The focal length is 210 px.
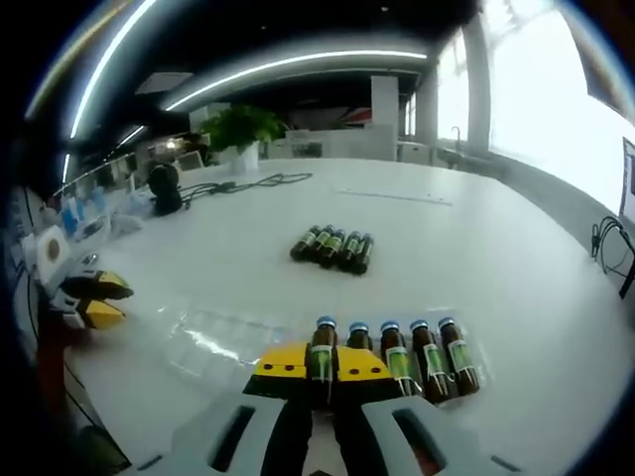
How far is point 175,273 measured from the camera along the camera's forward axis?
23.5 centimetres

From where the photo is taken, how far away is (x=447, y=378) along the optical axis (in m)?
0.100

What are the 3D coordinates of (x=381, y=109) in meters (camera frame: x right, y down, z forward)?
(1.283, -3.159, 4.121)

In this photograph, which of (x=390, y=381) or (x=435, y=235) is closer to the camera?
(x=390, y=381)

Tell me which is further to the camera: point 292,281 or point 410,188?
point 410,188

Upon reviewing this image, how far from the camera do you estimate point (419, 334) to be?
0.442 ft

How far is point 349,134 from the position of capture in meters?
1.408

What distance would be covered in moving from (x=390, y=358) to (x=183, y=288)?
9.42 inches

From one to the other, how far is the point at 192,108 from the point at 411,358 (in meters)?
6.547

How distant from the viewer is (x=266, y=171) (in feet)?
2.585

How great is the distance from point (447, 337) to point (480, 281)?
12.2 centimetres

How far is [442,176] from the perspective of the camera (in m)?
0.685

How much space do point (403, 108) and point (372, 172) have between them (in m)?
4.833

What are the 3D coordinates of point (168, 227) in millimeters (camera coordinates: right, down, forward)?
(-360, -34, 373)

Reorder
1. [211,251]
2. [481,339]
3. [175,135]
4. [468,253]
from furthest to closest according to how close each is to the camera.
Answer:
[175,135]
[211,251]
[468,253]
[481,339]

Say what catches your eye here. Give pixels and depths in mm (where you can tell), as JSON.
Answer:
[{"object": "white table", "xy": [516, 268]}, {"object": "clear plastic box", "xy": [213, 337]}, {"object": "brown medicine bottle", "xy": [320, 347], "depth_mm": 108}]

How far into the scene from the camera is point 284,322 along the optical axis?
174 millimetres

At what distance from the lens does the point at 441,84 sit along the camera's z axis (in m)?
2.389
